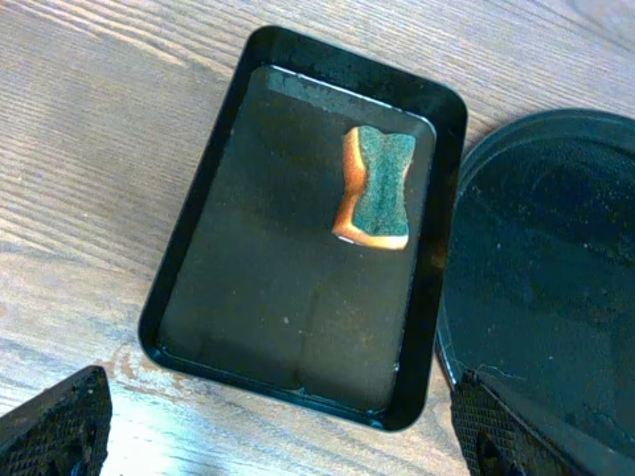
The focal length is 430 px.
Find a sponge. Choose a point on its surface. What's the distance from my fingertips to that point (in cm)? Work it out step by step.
Where the fingertips would meet: at (279, 391), depth ≈ 9.5 cm
Sponge: at (372, 222), depth ≈ 31.7 cm
Forward = object depth - fingertip depth = 31.7 - 9.5 = 22.2 cm
Right of the fingertips ≈ 6.6 cm
Down from the fingertips ≈ -4.6 cm
Total distance = √(forward² + right² + down²) = √(22.2² + 6.6² + (-4.6)²) = 23.6 cm
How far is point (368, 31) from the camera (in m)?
0.404
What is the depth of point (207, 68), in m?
0.361
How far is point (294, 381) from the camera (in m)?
0.299
